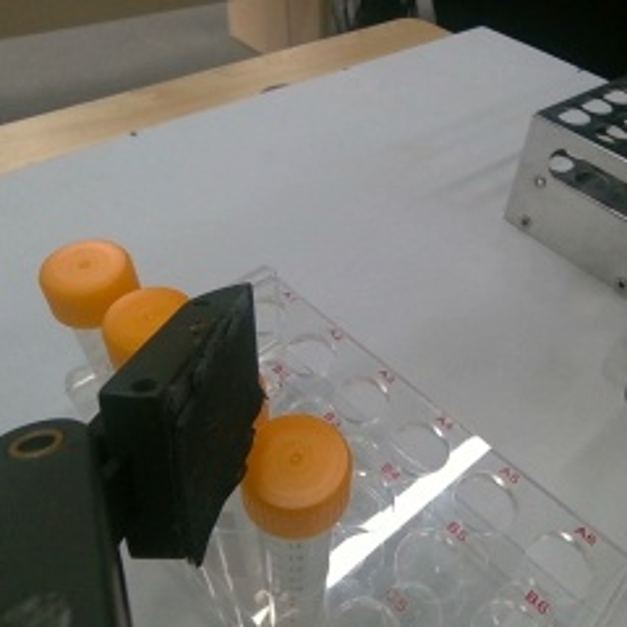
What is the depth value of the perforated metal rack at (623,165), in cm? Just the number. 29.2
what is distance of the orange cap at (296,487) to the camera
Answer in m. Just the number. 0.100
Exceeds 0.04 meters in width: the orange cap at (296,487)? No.
